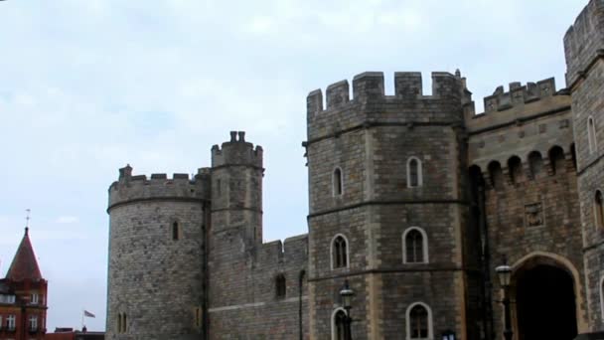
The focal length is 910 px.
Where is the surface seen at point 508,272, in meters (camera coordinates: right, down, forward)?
(4.01, 2.00, 17.66)

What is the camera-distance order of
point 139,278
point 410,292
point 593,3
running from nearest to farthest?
point 593,3 < point 410,292 < point 139,278

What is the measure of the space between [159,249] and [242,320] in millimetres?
4913

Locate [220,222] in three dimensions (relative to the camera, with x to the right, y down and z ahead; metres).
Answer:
(-3.37, 2.15, 37.34)

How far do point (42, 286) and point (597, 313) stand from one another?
55909mm

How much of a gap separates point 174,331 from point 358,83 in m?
15.3

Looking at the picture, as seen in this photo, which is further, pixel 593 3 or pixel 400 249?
pixel 400 249

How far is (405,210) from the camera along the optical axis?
24672mm

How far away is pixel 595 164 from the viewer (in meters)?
20.9

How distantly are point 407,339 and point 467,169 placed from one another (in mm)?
5083

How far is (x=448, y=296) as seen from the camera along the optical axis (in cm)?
2420

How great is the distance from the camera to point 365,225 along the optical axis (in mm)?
24750

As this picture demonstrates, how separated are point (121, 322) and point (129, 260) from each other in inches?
100

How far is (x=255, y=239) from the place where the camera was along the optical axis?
37.4 metres

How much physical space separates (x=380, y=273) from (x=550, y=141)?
5.67 metres

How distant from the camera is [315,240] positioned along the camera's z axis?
86.7 ft

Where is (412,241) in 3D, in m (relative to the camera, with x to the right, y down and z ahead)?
(3.01, 1.93, 24.66)

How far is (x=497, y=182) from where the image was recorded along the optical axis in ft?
82.6

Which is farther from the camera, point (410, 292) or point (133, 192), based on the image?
point (133, 192)

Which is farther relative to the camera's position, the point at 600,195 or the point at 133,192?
the point at 133,192

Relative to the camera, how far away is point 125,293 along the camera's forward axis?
37.2 metres

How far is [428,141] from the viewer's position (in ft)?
82.5

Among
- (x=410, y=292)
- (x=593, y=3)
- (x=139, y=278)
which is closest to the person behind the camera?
(x=593, y=3)
